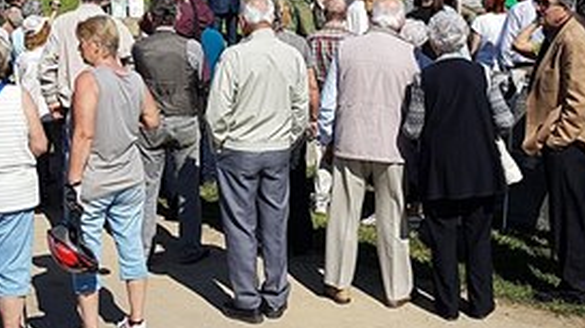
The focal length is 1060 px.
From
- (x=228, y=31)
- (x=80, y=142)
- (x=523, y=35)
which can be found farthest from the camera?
(x=228, y=31)

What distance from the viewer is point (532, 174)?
8600 millimetres

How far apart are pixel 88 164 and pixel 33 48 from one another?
3199mm

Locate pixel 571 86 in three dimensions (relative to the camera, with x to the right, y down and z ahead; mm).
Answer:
(1864, -516, 7017)

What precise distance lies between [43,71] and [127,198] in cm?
257

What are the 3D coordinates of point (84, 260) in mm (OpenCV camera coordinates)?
(-1200, 557, 6187)

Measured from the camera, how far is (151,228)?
800cm

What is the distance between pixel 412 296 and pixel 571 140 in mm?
1548

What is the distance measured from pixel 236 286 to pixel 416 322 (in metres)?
1.21

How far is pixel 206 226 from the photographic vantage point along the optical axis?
9.28 metres

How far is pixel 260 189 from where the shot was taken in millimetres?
7119

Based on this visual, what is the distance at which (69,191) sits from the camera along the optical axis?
6.31 metres

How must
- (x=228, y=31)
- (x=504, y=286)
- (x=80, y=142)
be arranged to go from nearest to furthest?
(x=80, y=142) → (x=504, y=286) → (x=228, y=31)

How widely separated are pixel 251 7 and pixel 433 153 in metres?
1.55

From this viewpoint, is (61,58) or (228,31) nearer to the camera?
(61,58)

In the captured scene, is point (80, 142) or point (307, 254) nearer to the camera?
point (80, 142)

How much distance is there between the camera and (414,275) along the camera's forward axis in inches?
310

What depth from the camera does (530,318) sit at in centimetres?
695

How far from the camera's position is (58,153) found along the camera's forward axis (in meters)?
10.0

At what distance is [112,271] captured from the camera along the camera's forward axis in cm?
820

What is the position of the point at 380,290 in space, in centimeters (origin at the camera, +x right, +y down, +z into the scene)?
(63, 91, 760)

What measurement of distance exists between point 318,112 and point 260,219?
4.14ft

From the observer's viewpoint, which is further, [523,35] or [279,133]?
[523,35]
